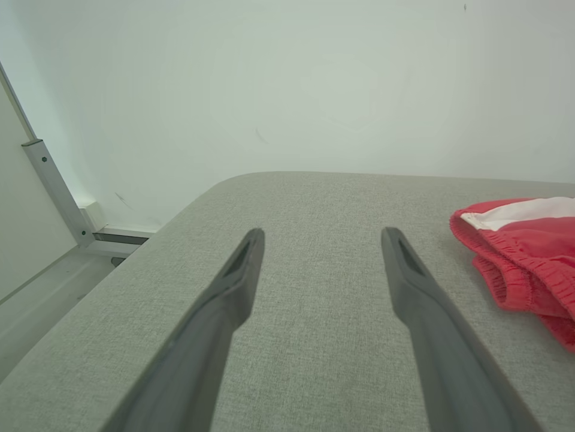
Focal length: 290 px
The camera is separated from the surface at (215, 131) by twenty-eight inches.
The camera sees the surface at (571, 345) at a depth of seven inches.
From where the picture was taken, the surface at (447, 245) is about eleven inches away.
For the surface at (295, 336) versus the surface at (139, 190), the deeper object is the surface at (139, 190).
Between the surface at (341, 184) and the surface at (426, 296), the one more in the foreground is the surface at (426, 296).
